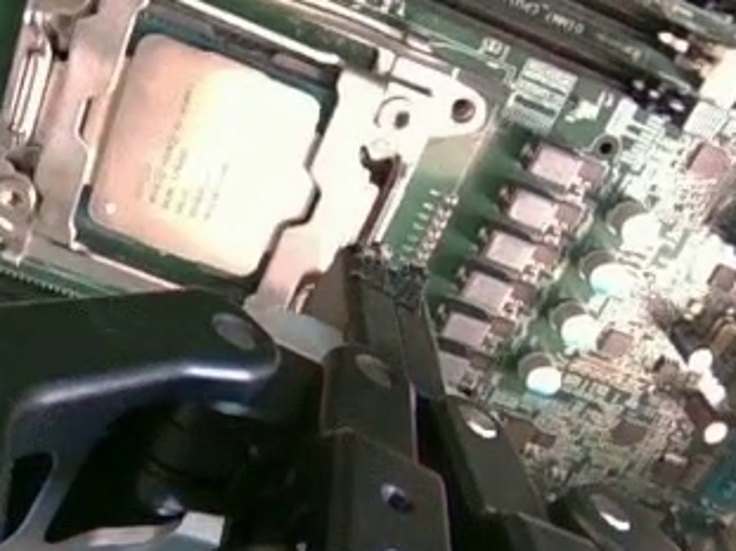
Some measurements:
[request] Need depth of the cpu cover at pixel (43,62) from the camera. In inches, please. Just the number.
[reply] 7.3
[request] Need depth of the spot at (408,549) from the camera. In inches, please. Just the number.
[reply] 3.3
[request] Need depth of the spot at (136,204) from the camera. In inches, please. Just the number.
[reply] 7.8
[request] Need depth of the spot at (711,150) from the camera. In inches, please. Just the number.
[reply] 8.2
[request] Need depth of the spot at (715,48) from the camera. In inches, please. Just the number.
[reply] 7.2
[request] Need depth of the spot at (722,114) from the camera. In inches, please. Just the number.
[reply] 7.4
